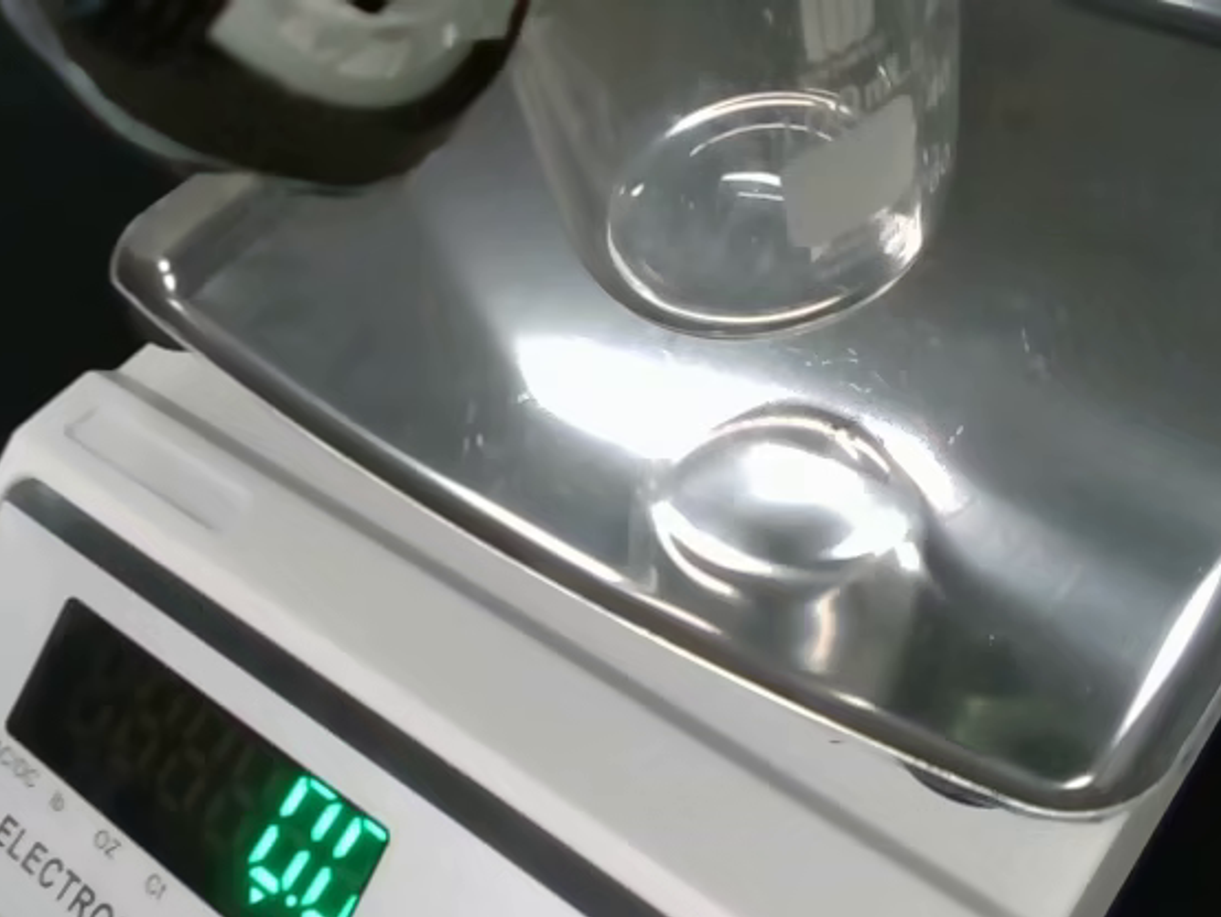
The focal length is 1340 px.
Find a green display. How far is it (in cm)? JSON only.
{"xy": [254, 832], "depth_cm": 20.2}
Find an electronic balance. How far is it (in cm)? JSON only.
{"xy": [523, 671], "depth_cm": 19.5}
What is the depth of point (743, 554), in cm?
18.4
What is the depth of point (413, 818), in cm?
19.1
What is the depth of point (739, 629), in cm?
17.5
